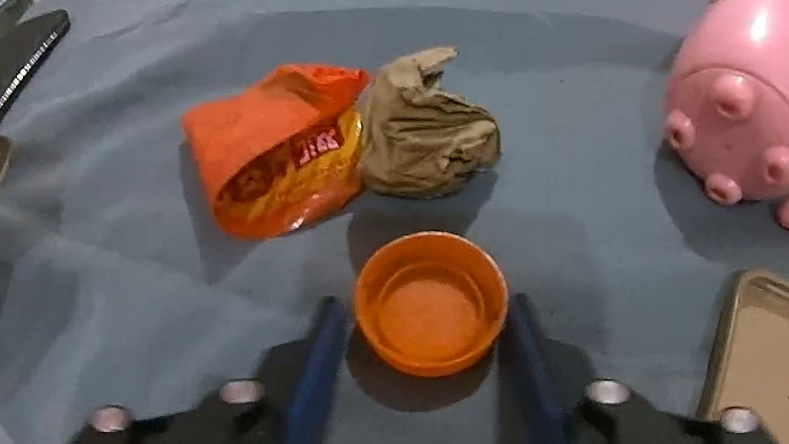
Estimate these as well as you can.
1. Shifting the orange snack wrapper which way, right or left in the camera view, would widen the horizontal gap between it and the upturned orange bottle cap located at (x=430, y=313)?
left
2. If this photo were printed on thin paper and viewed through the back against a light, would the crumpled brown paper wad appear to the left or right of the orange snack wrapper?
left
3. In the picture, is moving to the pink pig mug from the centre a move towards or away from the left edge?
away from
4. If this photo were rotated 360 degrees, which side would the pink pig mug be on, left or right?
right
